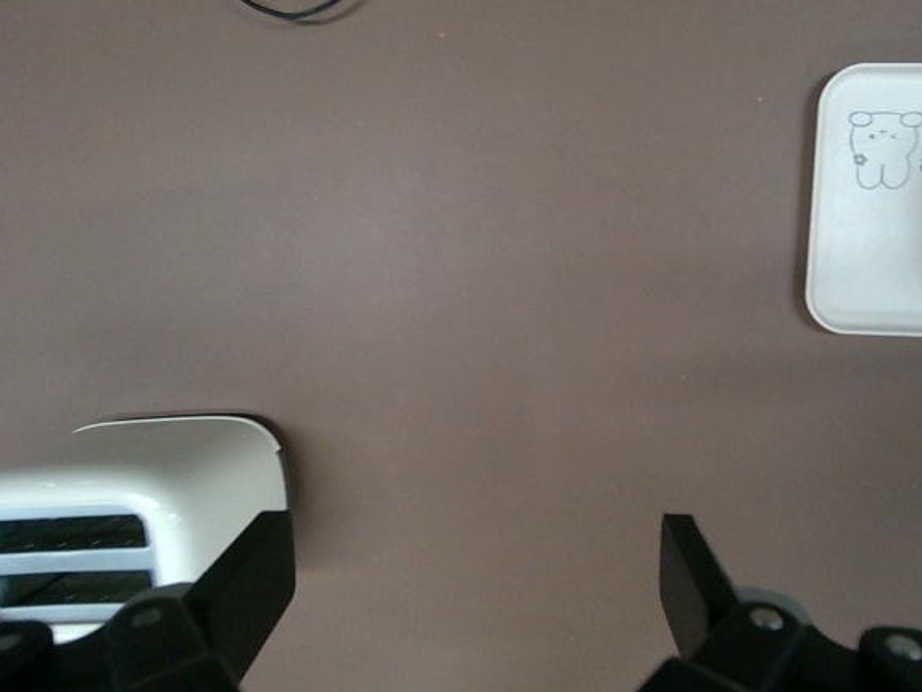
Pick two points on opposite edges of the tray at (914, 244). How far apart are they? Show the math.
Actual size ≈ 22.5 cm
Edges: (915, 63), (915, 336)
Size in pixels = 336 - 63 = 273 px
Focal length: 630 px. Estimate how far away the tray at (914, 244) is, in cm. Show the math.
Depth = focal length × actual size / size in pixels = 630 × 22.5 / 273 = 51.9 cm
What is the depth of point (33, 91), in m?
0.575
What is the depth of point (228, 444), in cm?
52.5
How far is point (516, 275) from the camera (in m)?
0.553
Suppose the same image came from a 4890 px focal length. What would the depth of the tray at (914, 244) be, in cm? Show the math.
Depth = focal length × actual size / size in pixels = 4890 × 22.5 / 273 = 403.0 cm
